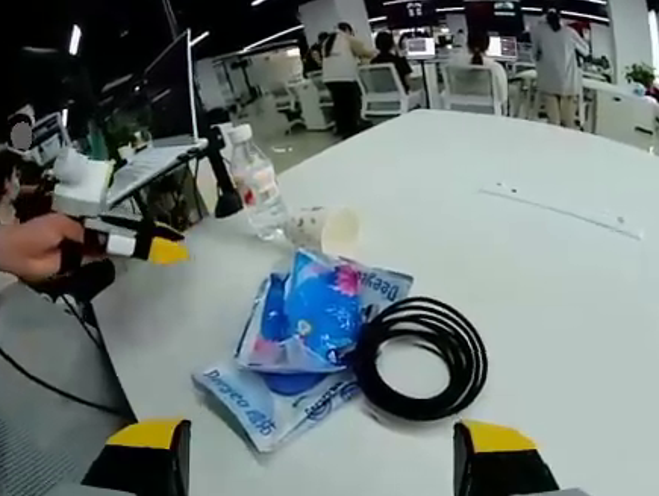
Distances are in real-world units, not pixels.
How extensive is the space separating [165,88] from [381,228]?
1.888 feet

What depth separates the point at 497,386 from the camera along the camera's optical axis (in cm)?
22.0

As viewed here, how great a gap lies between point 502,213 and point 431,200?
118 millimetres

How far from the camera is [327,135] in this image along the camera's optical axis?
150.63 inches

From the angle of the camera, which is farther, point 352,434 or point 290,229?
point 290,229

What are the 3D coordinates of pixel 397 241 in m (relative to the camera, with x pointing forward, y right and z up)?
(0.418, 0.090, 0.009)

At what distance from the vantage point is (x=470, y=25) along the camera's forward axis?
2.43 metres

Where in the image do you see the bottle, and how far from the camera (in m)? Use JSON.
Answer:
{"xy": [256, 193], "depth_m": 0.440}

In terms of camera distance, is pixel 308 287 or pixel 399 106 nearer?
pixel 308 287

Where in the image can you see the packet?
(306,323)

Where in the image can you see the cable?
(364, 354)

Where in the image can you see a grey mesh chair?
(41, 407)

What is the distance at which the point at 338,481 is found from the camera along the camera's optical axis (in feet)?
0.60

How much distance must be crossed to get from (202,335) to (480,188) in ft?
1.58

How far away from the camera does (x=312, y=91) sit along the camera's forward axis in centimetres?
376.5

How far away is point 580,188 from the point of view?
1.459ft

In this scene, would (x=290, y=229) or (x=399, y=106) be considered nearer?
(x=290, y=229)

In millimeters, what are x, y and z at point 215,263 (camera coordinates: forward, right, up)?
(470, -174, -22)

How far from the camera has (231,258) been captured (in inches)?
18.51

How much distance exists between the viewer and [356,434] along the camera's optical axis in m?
0.21

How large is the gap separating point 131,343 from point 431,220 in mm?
451
